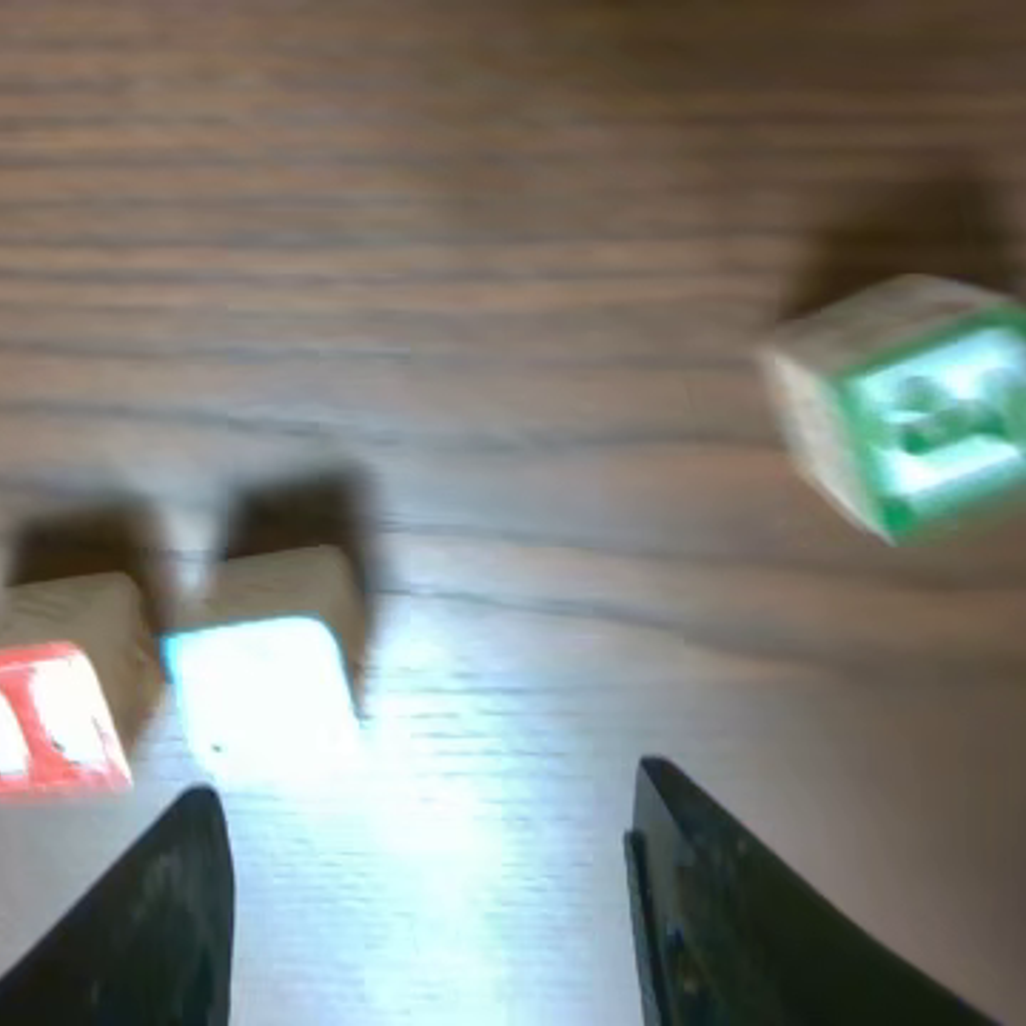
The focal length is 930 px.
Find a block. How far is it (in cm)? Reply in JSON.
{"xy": [907, 374], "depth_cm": 13.9}
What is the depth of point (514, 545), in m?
0.185
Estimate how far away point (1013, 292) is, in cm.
16.3
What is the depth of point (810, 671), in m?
0.192
